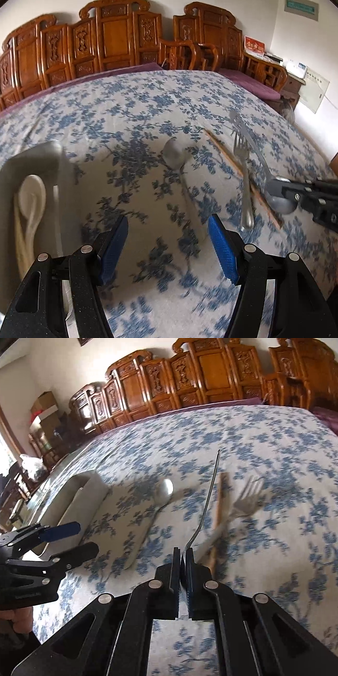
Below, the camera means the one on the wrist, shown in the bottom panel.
> what is distance of the chopsticks located at (219, 509) to the camera
[centimetres] Return JSON.
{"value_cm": 19.5}
> More than 30 cm between the camera and the fork located at (245, 502)? Return JSON.
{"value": false}
> Tell which is farther away: the tray located at (90, 491) or the metal spoon located at (209, 494). Return JSON.
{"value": "tray"}
